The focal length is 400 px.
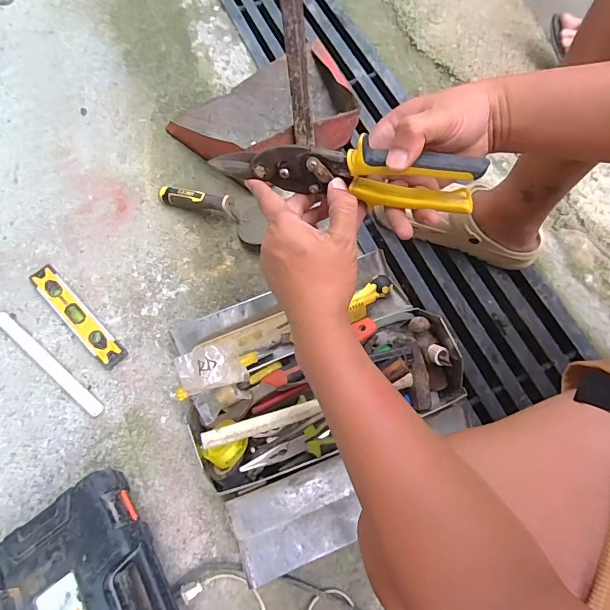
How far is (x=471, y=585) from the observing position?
0.789 ft

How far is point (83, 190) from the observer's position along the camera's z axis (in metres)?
0.748

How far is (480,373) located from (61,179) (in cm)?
82.4

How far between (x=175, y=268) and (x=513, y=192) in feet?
1.810

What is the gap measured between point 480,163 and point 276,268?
17.7 cm

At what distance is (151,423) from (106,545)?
0.561 feet

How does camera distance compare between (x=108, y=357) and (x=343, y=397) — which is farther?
(x=108, y=357)

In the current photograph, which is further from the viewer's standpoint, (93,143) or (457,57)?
(457,57)

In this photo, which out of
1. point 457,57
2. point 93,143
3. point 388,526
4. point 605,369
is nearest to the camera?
point 388,526

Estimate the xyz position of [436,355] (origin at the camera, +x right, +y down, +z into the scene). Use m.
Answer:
(0.182, 0.070, 0.559)

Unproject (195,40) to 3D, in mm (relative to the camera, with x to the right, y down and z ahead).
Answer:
(-243, -586, 889)

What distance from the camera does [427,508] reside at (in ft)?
0.873

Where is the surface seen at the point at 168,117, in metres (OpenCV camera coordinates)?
(-0.277, -0.381, 0.816)

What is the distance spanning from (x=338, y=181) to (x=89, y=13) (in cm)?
94.2

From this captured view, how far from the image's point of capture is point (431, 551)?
10.22 inches

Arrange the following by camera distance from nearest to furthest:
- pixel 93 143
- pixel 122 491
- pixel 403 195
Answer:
pixel 403 195 < pixel 122 491 < pixel 93 143

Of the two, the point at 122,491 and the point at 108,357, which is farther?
the point at 108,357

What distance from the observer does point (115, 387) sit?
2.059ft

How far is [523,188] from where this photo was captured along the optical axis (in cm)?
57.6

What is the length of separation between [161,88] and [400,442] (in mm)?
863

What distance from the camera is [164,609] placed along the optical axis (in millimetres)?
444

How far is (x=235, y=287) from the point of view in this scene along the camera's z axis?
27.22 inches

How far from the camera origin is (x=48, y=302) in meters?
0.659
